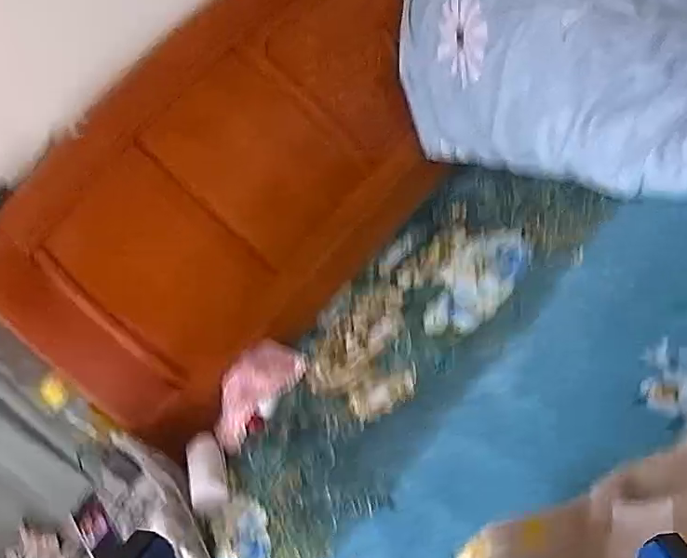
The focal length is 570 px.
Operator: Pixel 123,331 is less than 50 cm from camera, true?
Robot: no
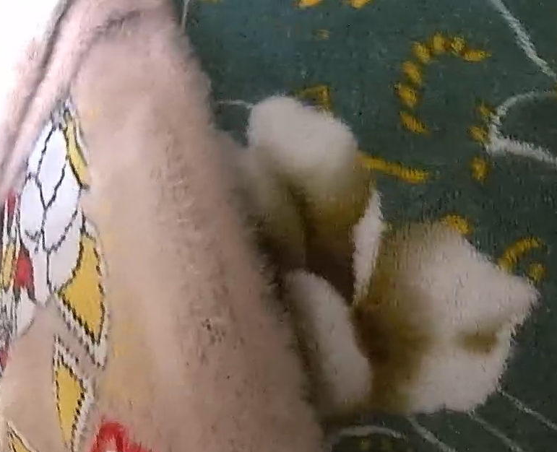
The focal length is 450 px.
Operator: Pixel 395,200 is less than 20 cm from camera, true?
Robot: yes
